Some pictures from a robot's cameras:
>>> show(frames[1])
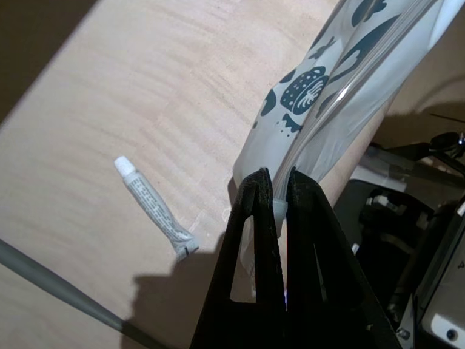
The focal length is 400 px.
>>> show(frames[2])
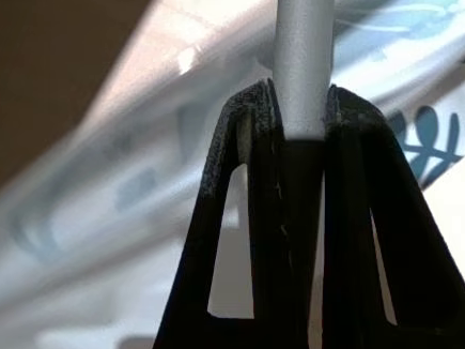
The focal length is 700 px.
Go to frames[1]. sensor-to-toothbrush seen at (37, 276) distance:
23.3cm
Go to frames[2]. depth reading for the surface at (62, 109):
28.6cm
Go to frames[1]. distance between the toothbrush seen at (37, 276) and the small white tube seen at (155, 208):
8.0cm
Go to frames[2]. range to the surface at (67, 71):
28.8cm
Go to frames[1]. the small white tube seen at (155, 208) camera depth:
23.8cm
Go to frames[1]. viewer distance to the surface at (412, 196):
79.0cm
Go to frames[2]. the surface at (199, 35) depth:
28.2cm
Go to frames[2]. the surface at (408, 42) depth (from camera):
15.4cm
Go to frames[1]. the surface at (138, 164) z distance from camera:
25.3cm
